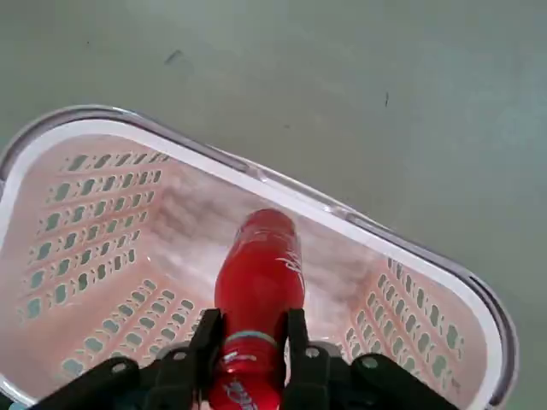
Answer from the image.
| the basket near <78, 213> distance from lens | 9.1 in. |
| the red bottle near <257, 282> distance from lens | 6.1 in. |
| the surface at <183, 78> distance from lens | 12.4 in. |
